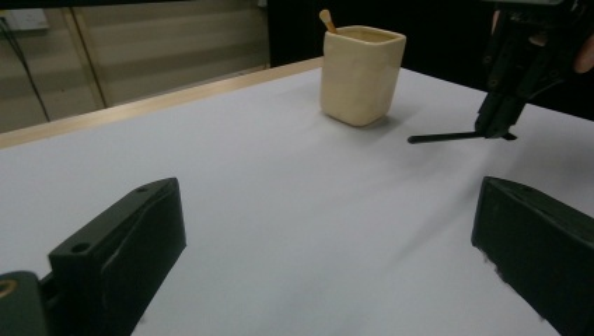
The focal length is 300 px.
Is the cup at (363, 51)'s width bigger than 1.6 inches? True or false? True.
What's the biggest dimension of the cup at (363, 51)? 5.4 inches.
